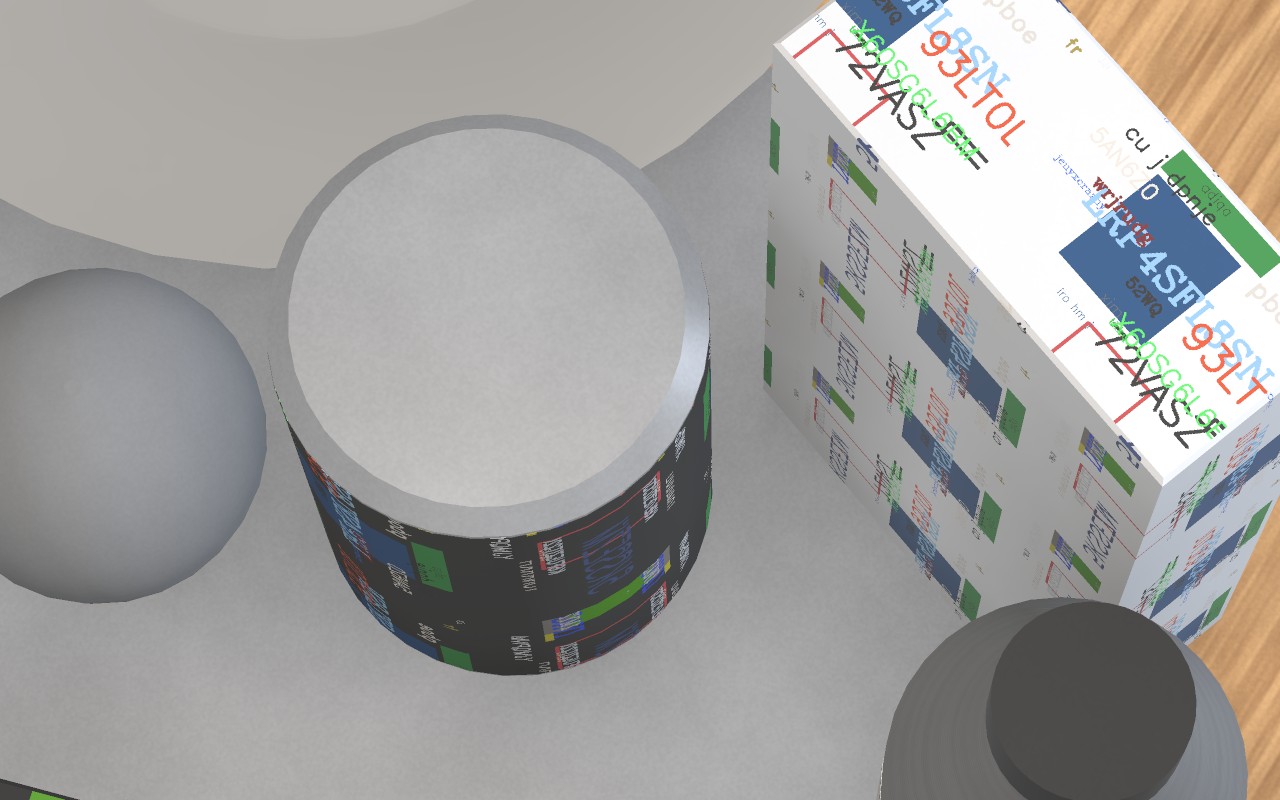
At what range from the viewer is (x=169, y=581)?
30.28 inches

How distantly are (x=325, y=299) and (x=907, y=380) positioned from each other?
0.321 ft

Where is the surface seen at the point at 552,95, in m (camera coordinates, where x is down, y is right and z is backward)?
(-0.059, -0.017, -0.813)

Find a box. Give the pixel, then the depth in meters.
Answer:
(1019, 310), 0.622 meters

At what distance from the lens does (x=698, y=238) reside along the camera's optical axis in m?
0.817

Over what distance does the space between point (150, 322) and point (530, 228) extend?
0.089 meters

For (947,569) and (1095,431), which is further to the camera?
(947,569)

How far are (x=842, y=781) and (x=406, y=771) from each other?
0.267ft

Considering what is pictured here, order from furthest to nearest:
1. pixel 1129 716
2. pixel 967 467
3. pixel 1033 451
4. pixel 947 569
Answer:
pixel 947 569
pixel 967 467
pixel 1033 451
pixel 1129 716

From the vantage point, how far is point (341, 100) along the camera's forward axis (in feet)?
2.682

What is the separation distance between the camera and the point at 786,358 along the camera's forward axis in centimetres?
77.2

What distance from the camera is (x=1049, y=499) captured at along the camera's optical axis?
0.676 m

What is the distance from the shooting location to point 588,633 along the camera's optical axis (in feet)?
2.522

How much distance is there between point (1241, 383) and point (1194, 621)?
0.517 feet

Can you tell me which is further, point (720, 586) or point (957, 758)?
point (720, 586)

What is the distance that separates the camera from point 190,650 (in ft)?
2.611

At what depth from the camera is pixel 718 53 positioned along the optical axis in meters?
0.812

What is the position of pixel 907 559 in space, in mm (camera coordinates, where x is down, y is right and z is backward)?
(30, 51, -798)
